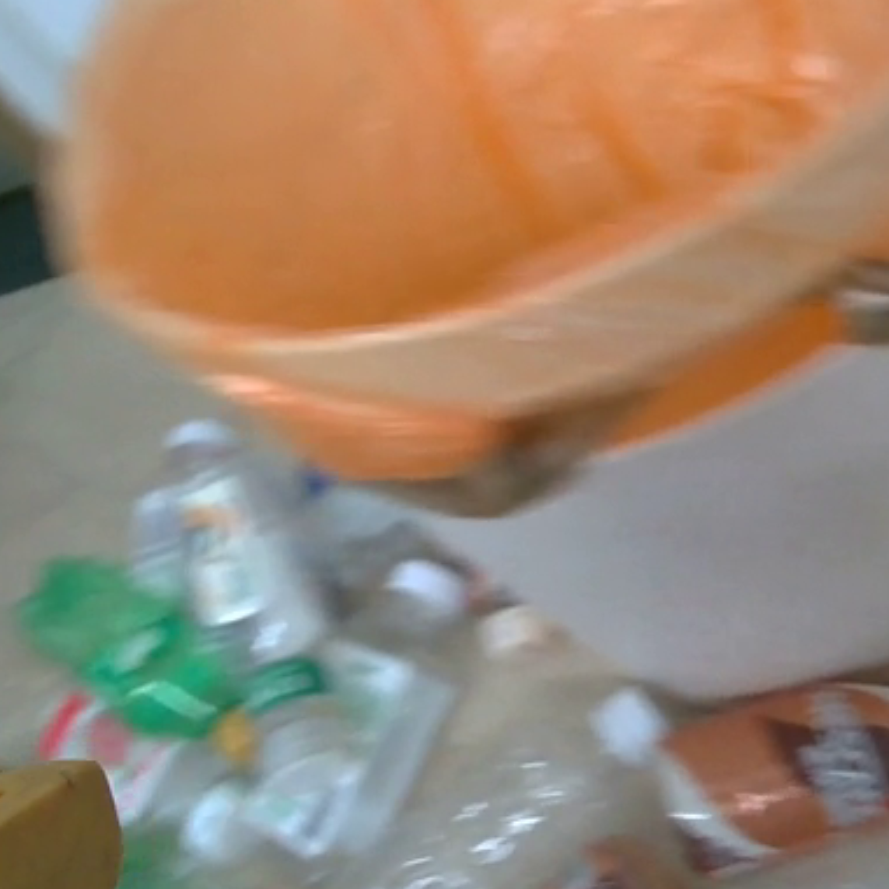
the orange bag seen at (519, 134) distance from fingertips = 35.5 cm
